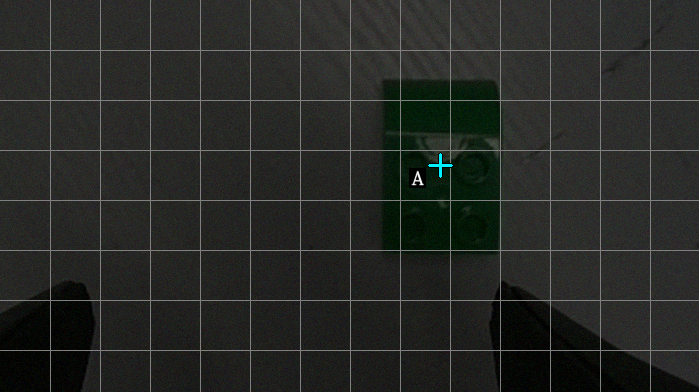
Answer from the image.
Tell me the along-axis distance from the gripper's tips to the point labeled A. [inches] 2.2
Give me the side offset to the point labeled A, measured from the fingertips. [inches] 1.5 to the right
